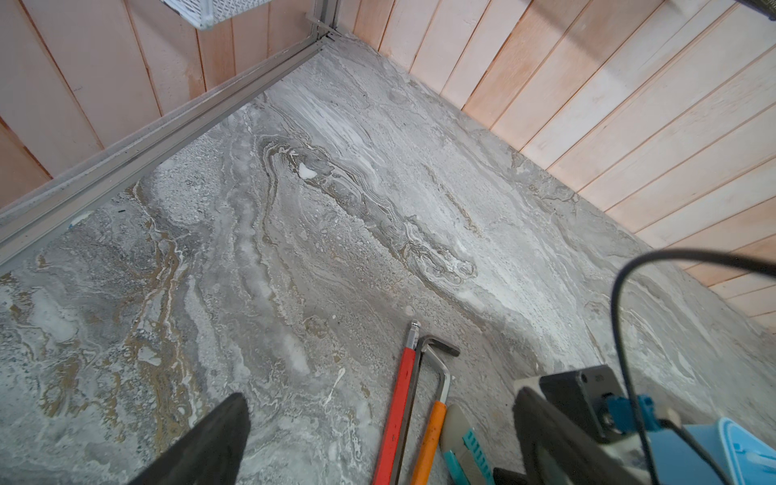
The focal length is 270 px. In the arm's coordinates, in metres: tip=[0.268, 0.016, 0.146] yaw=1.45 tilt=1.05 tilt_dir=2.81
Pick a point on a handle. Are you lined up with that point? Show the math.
Handle: at (427, 453)
Going straight down, the gripper lands at: (314, 417)
Offset right in the image ≈ 0.088 m
Offset up in the image ≈ -0.023 m
Image right, in the arm's axes = (cos(yaw), sin(yaw)) = (cos(1.45), sin(1.45)) = (0.121, 0.993)
Image up, in the arm's axes = (-sin(yaw), cos(yaw)) = (-0.993, 0.121)
Move = offset right × image right + offset up × image up = 0.088 × (0.121, 0.993) + (-0.023) × (-0.993, 0.121) = (0.033, 0.085) m
Target = tip + move = (0.268, 0.016) + (0.033, 0.085) = (0.301, 0.101) m
Distance to move = √(0.033² + 0.085²) = 0.091 m
Lined up (within 0.02 m)? 0.091 ≥ 0.02, so no
